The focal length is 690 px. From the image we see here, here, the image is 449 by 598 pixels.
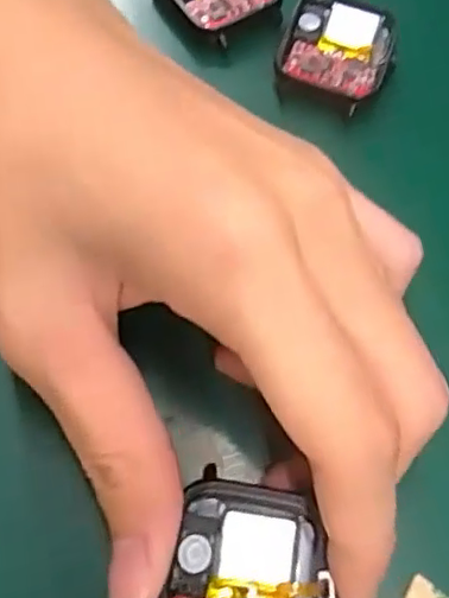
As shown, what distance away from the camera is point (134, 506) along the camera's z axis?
0.15m

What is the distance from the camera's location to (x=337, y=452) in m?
0.14

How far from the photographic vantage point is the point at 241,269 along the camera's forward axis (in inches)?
5.05

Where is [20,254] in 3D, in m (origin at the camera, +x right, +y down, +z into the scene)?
(-0.043, -0.010, 0.150)

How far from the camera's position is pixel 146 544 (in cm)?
15.4

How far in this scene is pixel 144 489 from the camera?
15.5cm

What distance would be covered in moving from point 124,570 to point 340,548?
0.146 ft

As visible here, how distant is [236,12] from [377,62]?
52mm

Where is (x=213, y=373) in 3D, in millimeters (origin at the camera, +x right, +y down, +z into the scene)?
(-3, 19, 192)

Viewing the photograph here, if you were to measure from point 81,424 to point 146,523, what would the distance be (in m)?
0.03

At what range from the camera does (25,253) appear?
5.89 inches

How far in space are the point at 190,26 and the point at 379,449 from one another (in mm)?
155

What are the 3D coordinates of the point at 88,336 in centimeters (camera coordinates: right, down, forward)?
(-2.9, 0.7, 15.7)

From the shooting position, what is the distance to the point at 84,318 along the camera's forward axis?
156mm

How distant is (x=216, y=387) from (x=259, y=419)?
0.01 meters

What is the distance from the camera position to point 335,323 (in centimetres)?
13.8

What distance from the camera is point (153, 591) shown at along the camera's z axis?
15.3 cm
